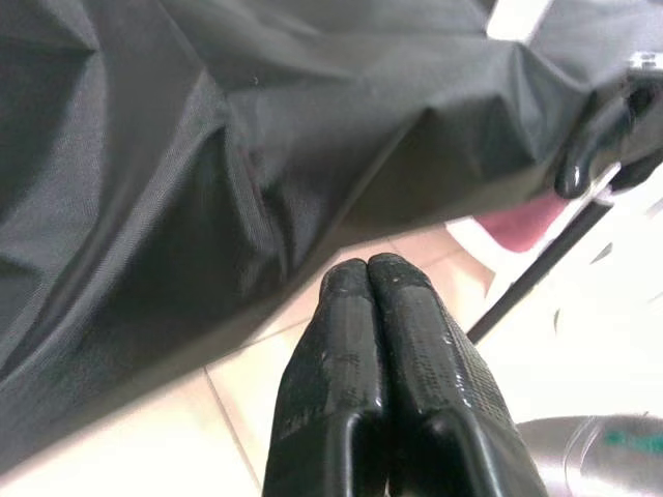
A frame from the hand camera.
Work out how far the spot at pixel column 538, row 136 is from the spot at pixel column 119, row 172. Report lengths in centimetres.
18.2
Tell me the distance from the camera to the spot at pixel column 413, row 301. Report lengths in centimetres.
7.0
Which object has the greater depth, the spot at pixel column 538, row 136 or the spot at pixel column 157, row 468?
spot at pixel column 157, row 468
